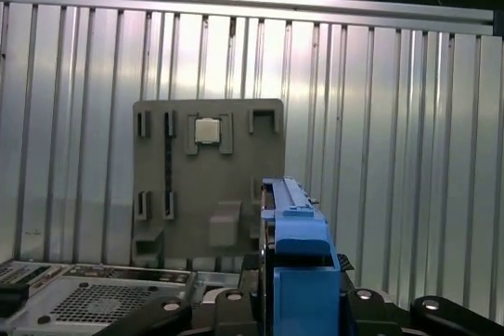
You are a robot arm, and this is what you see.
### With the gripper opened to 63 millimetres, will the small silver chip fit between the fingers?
yes

